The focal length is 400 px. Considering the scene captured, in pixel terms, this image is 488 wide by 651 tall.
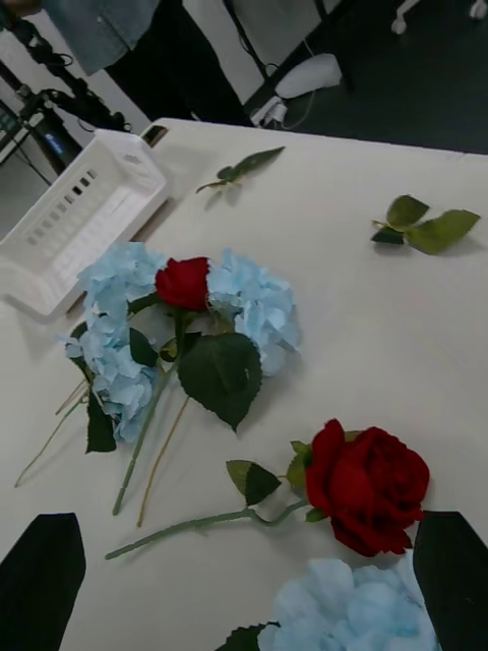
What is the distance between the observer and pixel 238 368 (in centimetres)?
39.4

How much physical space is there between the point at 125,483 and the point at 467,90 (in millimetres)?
1883

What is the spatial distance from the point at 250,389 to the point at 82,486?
26.2 centimetres

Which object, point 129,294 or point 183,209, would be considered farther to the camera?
point 183,209

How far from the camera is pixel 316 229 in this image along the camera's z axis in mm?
497

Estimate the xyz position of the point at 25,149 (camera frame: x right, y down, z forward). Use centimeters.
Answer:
(-111.3, -93.1, 206.9)

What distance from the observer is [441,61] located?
68.40 inches

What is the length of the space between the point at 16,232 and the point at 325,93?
191.7cm

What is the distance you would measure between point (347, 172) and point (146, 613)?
539 mm

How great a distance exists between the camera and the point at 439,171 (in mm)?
436

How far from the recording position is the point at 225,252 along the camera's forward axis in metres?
0.44

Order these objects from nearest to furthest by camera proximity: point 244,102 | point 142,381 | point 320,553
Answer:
point 320,553, point 142,381, point 244,102

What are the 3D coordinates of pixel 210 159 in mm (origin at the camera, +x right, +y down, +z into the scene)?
(-53, -321, 761)

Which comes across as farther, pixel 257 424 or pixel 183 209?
pixel 183 209

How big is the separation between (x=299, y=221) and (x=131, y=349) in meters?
0.27

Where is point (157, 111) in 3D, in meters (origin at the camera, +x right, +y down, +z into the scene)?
(-0.302, -0.798, 1.469)

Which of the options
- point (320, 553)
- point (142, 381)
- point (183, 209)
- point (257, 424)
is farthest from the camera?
point (183, 209)

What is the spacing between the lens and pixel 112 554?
39.9 cm

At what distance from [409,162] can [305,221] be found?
0.14 m

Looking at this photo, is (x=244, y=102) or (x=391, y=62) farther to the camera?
(x=244, y=102)

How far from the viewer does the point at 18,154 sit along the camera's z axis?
6.760 feet

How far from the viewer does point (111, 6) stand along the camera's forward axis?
1192 millimetres

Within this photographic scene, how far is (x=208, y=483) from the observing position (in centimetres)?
39.2
